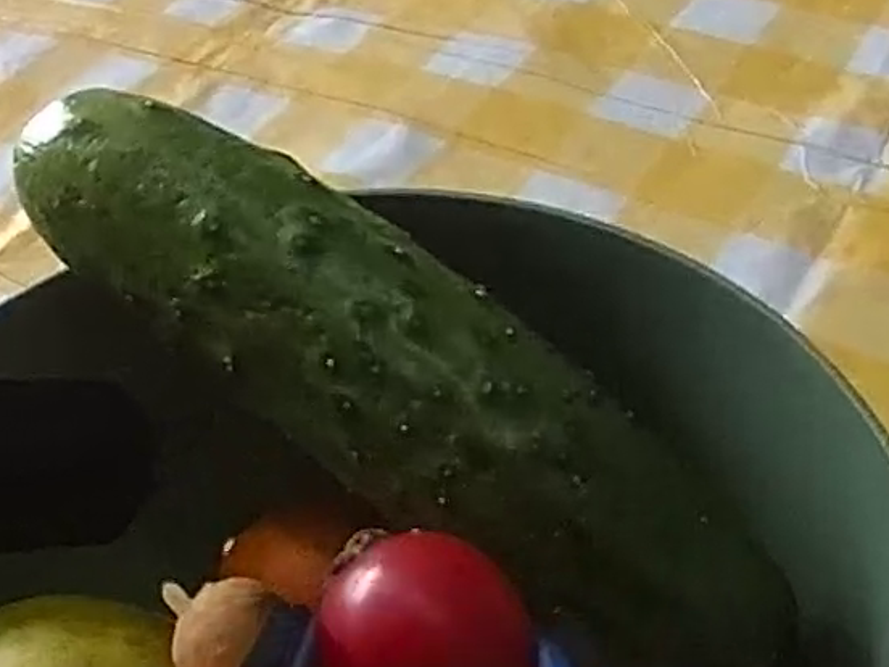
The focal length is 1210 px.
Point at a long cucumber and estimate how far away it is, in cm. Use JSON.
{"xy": [382, 381], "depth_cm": 17.7}
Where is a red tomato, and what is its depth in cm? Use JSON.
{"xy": [425, 642], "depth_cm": 13.2}
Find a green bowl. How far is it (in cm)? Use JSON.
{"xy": [865, 463], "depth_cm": 16.5}
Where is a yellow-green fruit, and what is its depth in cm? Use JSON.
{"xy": [37, 664], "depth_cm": 18.9}
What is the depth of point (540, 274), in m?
0.213
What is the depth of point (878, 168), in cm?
31.8
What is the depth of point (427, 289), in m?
0.183
